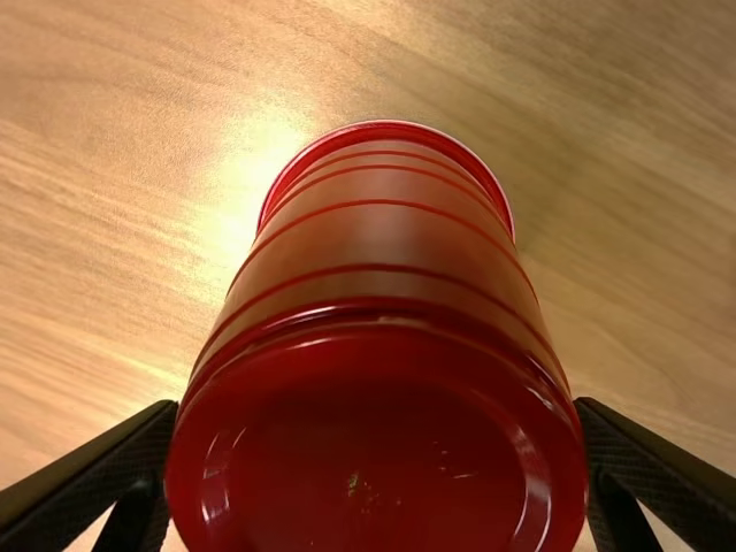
(1) Tell me the distance from the viewpoint to point (222, 423). Give it in meters.
Solution: ~0.067 m.
(2) checking depth order, point (332, 423) or point (606, 243) nearer the camera?
Solution: Point (332, 423).
(3) Camera distance of point (61, 61) in meters?
Solution: ~0.145 m.
(4) does the camera sit more than 0.1 m from point (74, 102)
Yes or no?
Solution: Yes.
